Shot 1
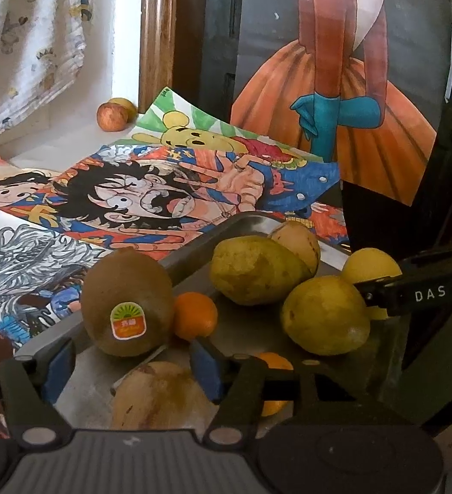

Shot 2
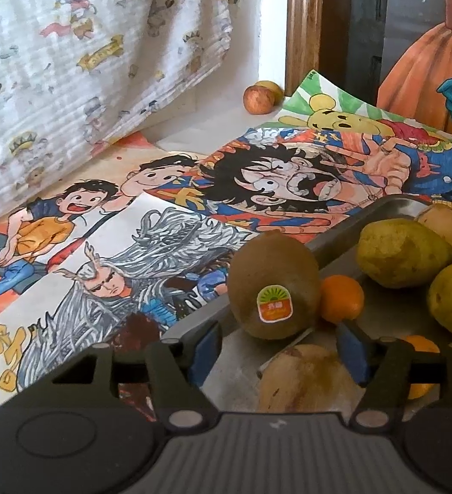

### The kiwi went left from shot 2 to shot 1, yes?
Yes.

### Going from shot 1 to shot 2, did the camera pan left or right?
Left.

